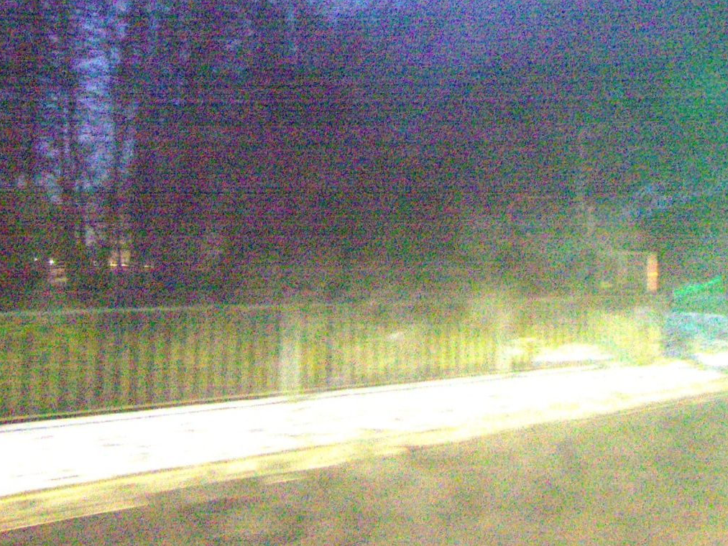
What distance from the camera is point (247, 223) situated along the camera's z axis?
17397 mm

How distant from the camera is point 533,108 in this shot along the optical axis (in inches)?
761

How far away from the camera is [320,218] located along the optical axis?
26.5 metres

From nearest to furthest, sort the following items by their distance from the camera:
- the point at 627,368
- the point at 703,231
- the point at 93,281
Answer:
the point at 627,368 < the point at 93,281 < the point at 703,231

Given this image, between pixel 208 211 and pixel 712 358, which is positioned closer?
pixel 712 358

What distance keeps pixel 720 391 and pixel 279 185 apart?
872cm

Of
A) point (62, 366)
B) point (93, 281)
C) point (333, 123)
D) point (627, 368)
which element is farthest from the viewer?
point (333, 123)

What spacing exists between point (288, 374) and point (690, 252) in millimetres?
48061

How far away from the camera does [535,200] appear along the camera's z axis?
60574 mm

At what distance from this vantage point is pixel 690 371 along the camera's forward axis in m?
9.46

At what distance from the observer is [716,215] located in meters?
56.8

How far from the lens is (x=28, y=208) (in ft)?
36.2

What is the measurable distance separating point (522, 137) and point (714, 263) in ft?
126

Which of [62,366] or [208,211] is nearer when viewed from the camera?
[62,366]

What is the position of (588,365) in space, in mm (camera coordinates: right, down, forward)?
(2719, 1082, 9228)

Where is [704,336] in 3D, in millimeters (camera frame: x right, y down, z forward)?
(5482, 980, 12502)

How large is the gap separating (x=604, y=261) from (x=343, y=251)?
803 cm

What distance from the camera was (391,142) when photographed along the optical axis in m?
17.1

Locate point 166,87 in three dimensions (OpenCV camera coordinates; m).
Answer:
(-4.77, -4.30, 16.46)

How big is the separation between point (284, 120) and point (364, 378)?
294 inches

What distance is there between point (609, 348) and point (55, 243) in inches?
348

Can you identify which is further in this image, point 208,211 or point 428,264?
point 428,264

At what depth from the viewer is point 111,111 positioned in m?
16.9
